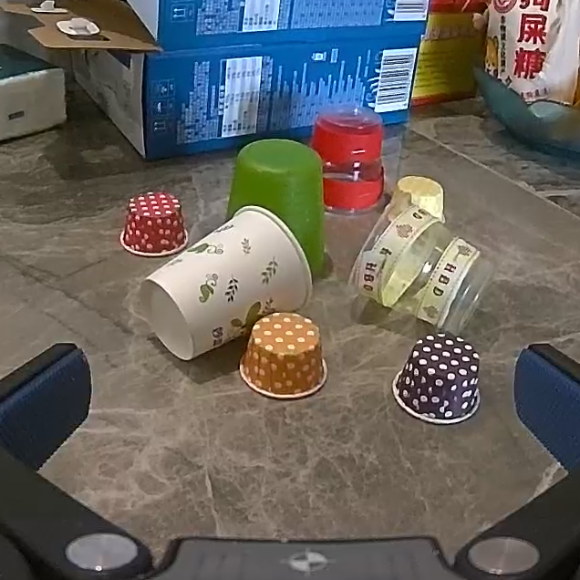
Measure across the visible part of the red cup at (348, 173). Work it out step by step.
True span: about 8.3 cm
Endpoints: (345, 109), (350, 212)
Apparent span = sqrt((350 - 345)^2 + (212 - 109)^2) = 103 px
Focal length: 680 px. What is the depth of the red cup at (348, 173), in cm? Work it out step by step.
Distance = focal length * true span / apparent span = 680 * 8.3 / 103 = 54.8 cm
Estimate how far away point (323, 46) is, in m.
0.64
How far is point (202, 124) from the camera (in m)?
0.61
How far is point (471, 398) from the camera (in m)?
0.35
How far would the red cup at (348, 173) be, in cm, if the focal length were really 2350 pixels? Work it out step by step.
Distance = focal length * true span / apparent span = 2350 * 8.3 / 103 = 189.4 cm
